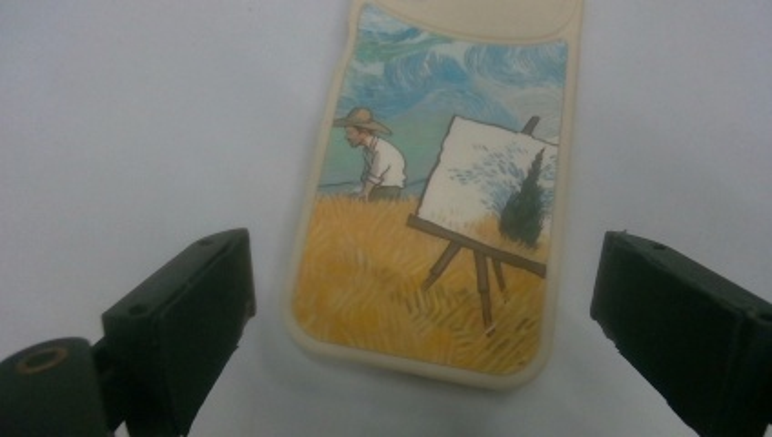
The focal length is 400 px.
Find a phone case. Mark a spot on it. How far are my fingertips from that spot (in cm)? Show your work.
Where the fingertips would meet: at (416, 241), depth: about 11.2 cm
Phone case: at (421, 290), depth: about 12.1 cm
Ahead = object depth - fingertip depth = 12.1 - 11.2 = 0.9 cm
Right of the fingertips: about 0.2 cm
Down from the fingertips: about 1.5 cm
Total distance = sqrt(ahead^2 + right^2 + down^2) = sqrt(0.9^2 + 0.2^2 + 1.5^2) = 1.8 cm
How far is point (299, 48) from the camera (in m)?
0.147
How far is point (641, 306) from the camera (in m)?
0.078
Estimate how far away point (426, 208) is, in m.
0.128
